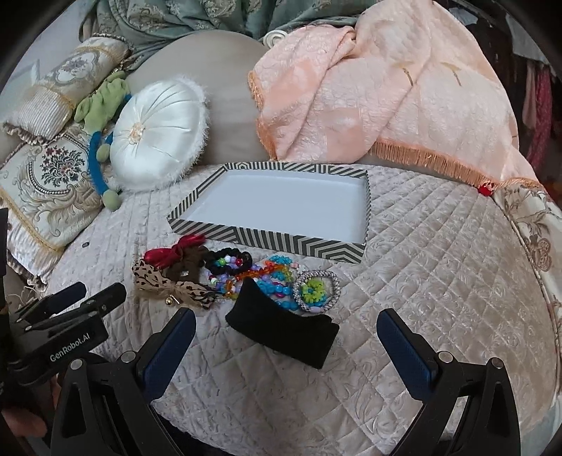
Pixel column 416, row 230 and the striped tray at column 266, row 242 are 24.8 cm apart.
In this image, the depth of pixel column 135, row 154 is roughly 47.7 cm.
Looking through the camera, the striped tray at column 266, row 242 is about 30.1 cm away.
The actual distance between pixel column 391, row 96 and pixel column 445, row 128 is close to 16.4 cm.
